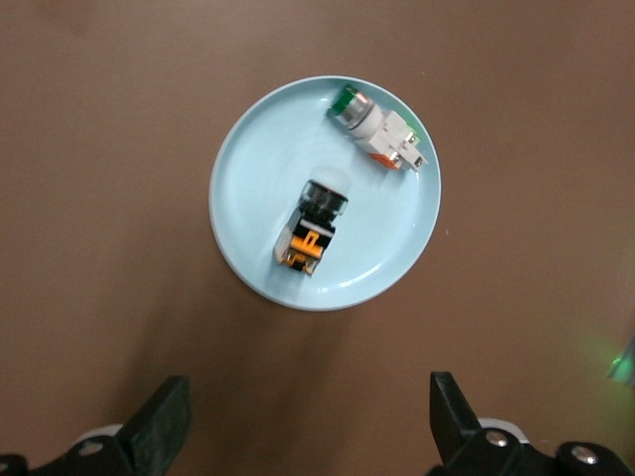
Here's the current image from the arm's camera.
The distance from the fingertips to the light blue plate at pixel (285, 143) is 19.6 cm.
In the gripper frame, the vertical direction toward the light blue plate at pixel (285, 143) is up.
